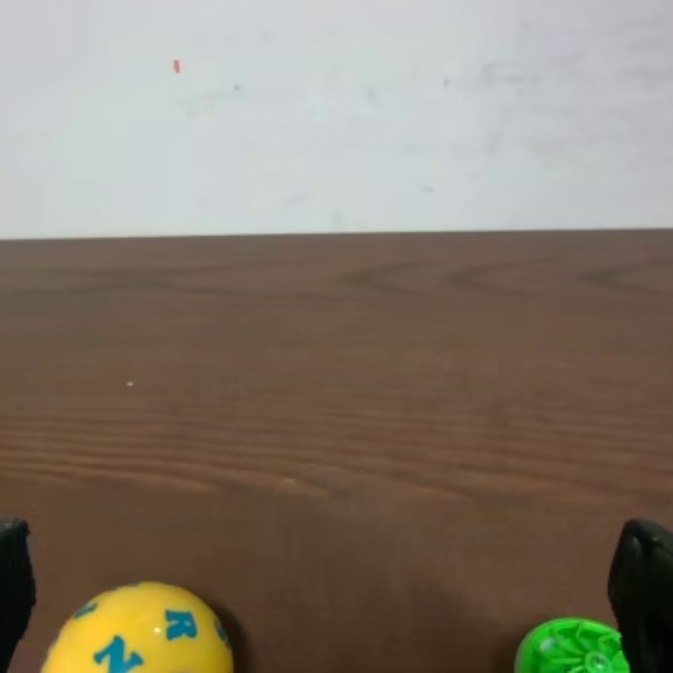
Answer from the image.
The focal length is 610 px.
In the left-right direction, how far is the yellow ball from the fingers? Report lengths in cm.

left: 5.4

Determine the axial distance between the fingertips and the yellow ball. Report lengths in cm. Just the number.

6.5

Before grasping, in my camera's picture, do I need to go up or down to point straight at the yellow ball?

down

